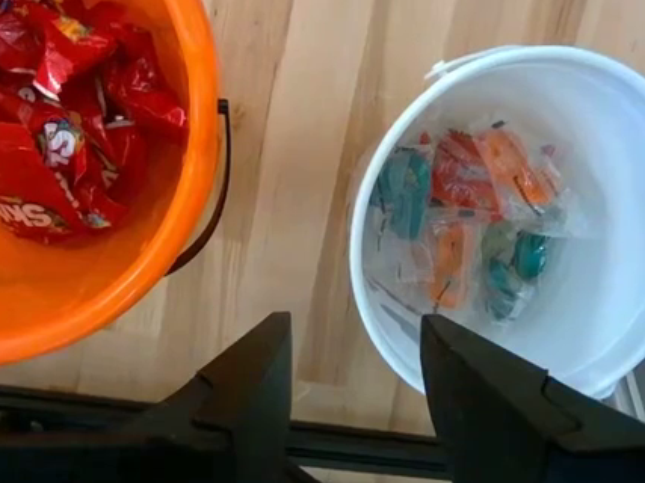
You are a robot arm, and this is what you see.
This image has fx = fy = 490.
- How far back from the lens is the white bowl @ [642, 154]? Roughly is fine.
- About 21 centimeters from the camera.
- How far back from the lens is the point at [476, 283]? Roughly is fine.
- About 26 centimeters from the camera.
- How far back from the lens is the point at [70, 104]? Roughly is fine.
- About 21 centimeters from the camera.
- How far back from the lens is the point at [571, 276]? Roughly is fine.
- About 25 centimeters from the camera.
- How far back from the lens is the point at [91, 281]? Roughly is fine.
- About 18 centimeters from the camera.
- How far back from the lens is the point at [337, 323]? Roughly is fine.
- About 31 centimeters from the camera.
